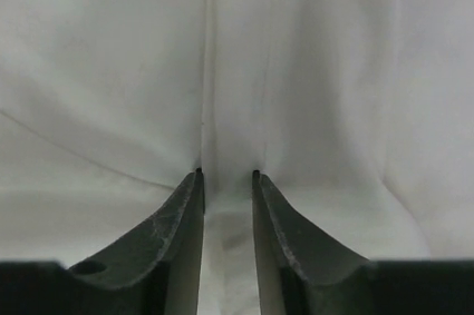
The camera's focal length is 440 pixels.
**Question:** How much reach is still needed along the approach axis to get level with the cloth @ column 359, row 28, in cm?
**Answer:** about 3 centimetres

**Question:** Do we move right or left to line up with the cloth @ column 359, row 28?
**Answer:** right

